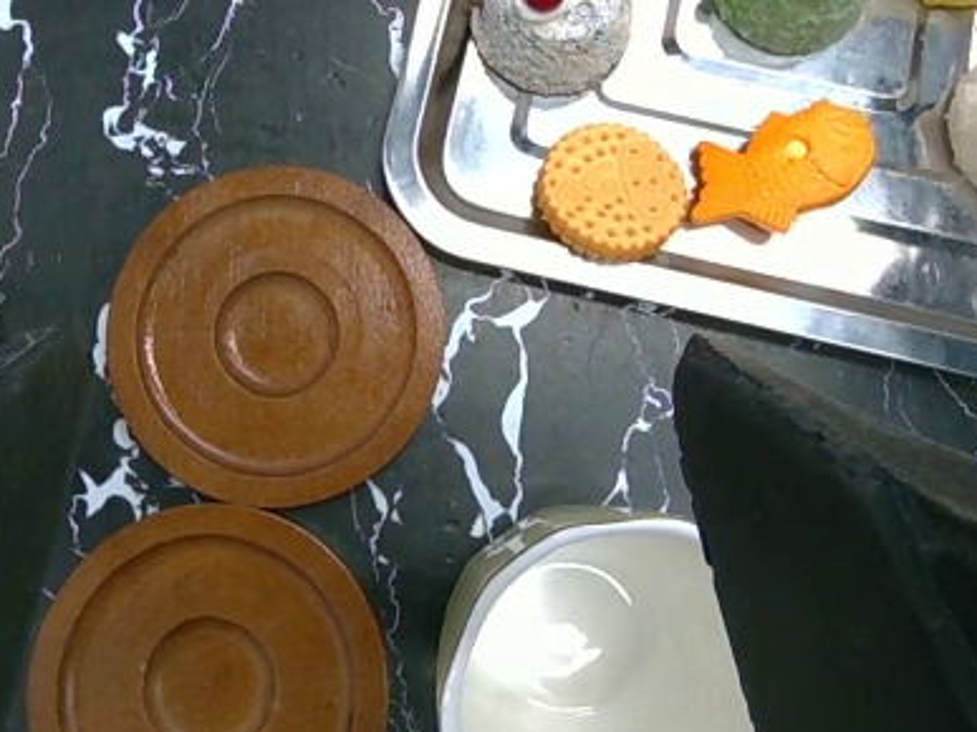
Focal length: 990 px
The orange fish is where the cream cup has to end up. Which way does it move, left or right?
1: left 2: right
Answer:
2
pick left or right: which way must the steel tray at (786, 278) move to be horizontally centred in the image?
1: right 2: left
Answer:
2
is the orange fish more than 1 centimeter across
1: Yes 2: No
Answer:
1
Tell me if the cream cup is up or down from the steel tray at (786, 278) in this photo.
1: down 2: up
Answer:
1
